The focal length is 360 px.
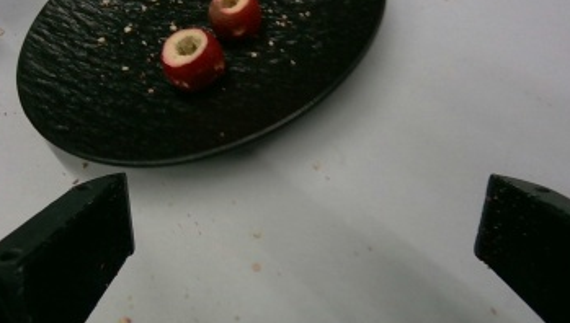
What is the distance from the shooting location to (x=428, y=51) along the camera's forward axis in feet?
0.597

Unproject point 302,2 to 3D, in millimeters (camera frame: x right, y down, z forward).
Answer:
(10, -88, 196)

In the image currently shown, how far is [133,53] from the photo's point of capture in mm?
201

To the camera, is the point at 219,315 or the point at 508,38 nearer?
the point at 219,315

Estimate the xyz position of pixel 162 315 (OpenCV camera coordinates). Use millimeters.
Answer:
(-48, 60, 136)

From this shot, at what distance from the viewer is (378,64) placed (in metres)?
0.182

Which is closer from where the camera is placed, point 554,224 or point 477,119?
point 554,224

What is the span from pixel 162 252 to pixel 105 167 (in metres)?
0.059

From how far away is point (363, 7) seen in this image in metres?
0.175

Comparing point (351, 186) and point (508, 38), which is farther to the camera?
point (508, 38)

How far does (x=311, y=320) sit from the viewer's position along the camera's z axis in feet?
0.420

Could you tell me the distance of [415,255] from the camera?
0.440 feet

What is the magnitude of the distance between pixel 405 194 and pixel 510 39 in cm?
10.1

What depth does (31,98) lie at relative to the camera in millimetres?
177

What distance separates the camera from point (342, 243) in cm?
14.0

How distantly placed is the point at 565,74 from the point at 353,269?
0.132 metres

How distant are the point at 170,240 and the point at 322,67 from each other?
0.335 feet

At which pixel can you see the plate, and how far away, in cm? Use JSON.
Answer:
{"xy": [87, 110], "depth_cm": 17.5}
